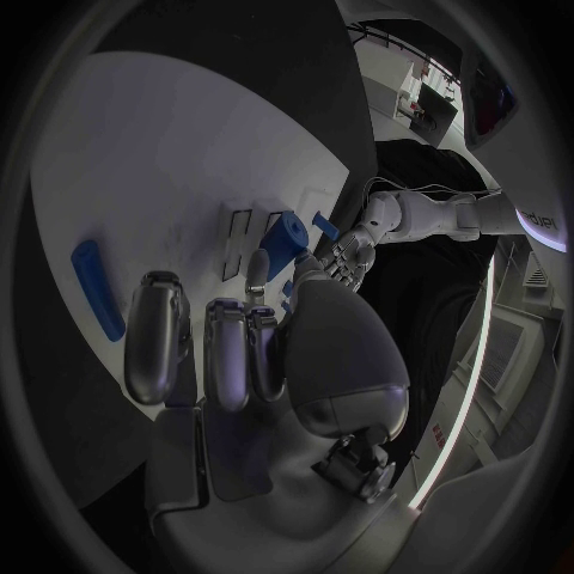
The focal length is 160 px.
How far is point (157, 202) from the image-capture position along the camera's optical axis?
0.073m

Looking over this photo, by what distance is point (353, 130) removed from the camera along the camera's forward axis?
0.229 metres

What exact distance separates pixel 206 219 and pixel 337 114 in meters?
0.208

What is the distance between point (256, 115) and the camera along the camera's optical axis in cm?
8.7

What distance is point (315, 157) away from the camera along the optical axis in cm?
16.9

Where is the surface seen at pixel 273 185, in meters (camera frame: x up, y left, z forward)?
(0.078, 0.009, 0.145)

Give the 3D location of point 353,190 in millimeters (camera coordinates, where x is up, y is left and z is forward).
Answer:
(233, -216, 436)

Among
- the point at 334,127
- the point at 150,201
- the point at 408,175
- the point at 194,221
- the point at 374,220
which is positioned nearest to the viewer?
the point at 150,201

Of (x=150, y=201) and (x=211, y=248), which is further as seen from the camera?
(x=211, y=248)

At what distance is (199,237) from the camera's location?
0.373ft

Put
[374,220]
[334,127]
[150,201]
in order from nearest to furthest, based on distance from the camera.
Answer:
[150,201] → [334,127] → [374,220]

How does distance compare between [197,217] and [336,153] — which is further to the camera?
[336,153]

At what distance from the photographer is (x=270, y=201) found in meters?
0.155

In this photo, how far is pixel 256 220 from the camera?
0.155 meters

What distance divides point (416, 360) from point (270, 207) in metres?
1.062

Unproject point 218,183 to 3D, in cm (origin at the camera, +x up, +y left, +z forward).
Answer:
(5.7, 4.5, 9.9)

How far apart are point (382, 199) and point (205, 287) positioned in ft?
1.368

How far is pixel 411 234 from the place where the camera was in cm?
34.0

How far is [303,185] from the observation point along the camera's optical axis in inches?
7.34

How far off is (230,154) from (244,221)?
0.054m

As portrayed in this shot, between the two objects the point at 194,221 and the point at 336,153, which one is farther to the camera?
the point at 336,153

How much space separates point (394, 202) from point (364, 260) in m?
0.166

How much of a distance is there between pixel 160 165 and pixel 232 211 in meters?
0.066
